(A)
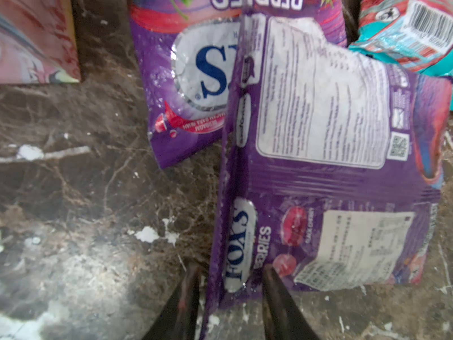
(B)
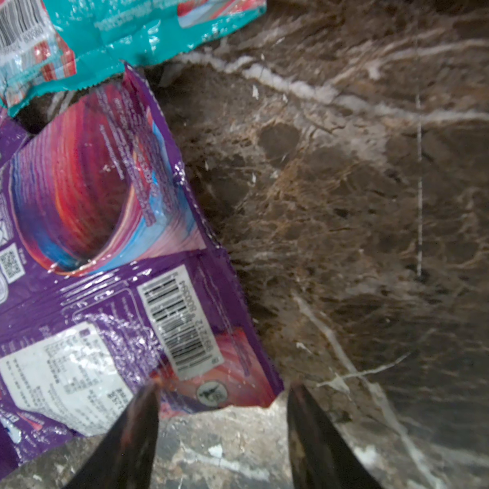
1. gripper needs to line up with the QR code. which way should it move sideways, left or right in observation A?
right
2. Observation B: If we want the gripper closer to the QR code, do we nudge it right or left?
left
